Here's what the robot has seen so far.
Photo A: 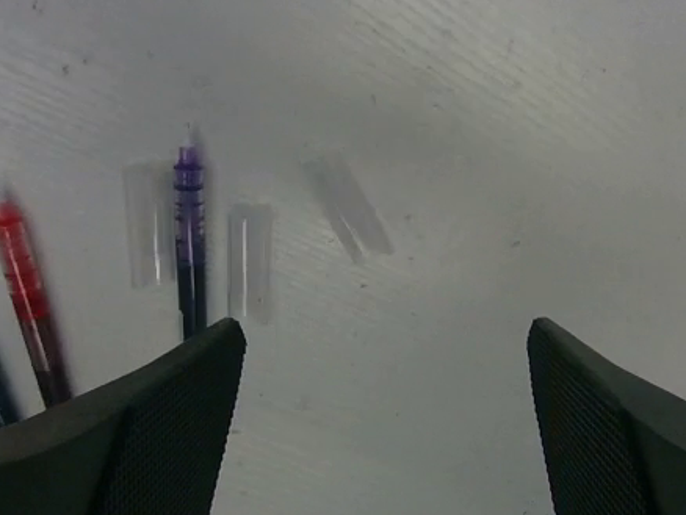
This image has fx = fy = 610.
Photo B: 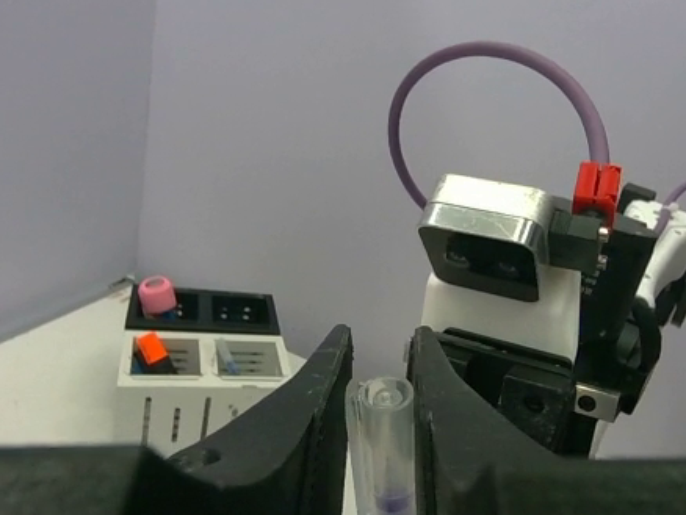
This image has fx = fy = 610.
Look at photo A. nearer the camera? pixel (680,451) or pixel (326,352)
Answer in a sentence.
It looks like pixel (680,451) is nearer.
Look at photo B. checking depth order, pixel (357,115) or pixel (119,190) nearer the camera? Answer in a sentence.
Pixel (357,115) sits closer.
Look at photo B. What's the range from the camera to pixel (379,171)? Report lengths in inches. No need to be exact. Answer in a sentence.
The depth is 36 inches.
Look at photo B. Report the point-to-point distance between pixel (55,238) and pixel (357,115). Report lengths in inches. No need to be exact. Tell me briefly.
~20 inches
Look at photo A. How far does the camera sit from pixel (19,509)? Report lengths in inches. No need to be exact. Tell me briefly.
Close to 3 inches.
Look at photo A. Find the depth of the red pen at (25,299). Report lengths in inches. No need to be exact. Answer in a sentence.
It's roughly 9 inches from the lens.
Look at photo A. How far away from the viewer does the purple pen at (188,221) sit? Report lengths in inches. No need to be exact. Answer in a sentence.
The camera is 8 inches from the purple pen at (188,221).
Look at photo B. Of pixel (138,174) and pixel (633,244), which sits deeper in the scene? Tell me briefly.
Pixel (138,174).
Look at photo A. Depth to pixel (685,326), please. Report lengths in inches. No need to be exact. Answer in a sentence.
I'd say 10 inches.
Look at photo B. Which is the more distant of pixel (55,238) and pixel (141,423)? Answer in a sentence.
Pixel (55,238) is further away.
